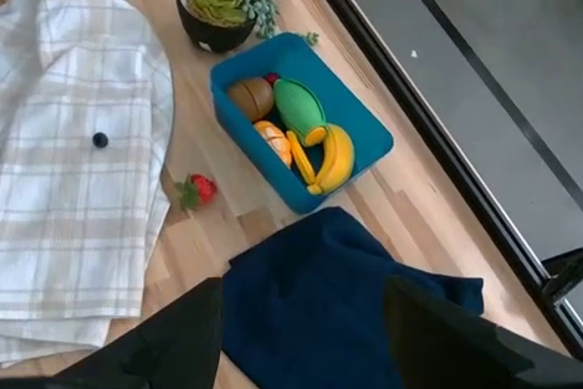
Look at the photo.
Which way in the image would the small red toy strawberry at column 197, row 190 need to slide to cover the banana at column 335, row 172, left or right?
Right
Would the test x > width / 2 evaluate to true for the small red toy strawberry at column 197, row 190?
No
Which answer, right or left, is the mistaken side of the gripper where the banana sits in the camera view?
Left
